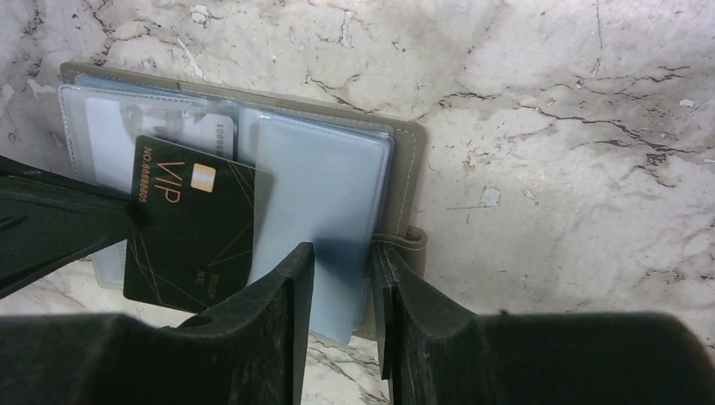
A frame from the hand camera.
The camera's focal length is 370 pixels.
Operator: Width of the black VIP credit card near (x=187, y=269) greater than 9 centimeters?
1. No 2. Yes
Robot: 1.
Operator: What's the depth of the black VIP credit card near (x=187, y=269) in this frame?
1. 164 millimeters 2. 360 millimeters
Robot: 1.
